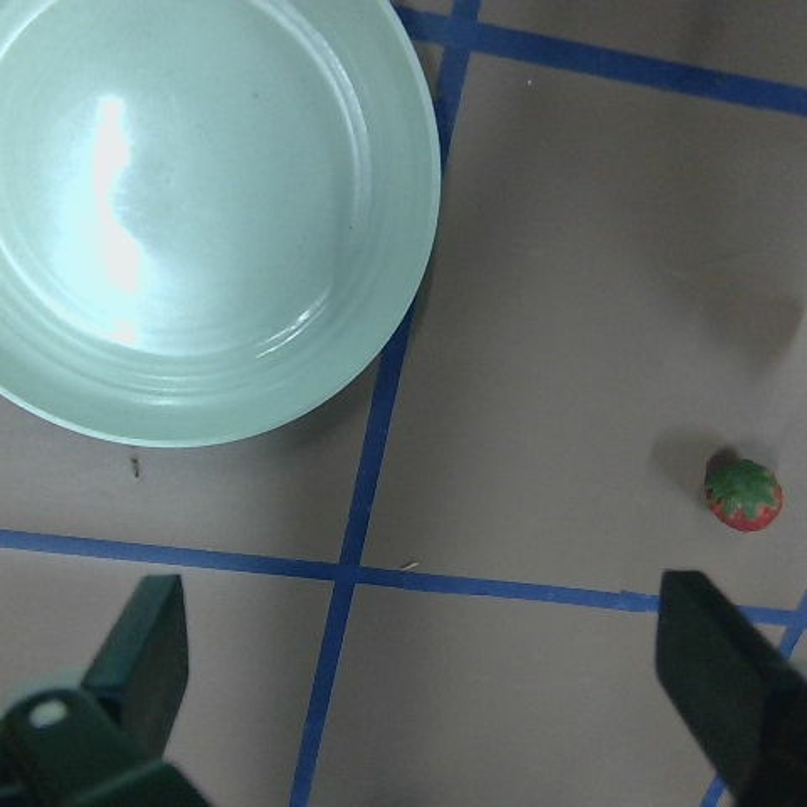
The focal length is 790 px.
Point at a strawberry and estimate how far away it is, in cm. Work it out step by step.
Pixel: (743, 495)
Edge pixels: (733, 461), (756, 530)
Apparent size = √((756 − 733)² + (530 − 461)²) = 73 px
True size ≈ 3.1 cm
Depth = focal length × true size / apparent size = 790 × 3.1 / 73 = 33.5 cm
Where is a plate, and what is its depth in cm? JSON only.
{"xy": [153, 210], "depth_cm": 28.7}
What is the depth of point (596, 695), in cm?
41.3
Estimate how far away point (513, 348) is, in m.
0.327
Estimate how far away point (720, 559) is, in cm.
38.2
